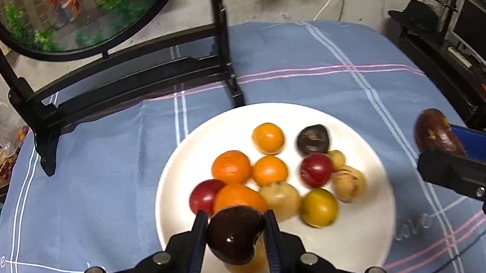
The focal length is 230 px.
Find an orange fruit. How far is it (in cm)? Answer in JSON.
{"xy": [230, 167], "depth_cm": 23.2}
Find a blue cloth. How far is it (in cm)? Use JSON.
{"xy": [90, 214], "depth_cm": 24.4}
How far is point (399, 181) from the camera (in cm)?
23.8
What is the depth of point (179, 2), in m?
0.754
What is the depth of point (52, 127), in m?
0.308
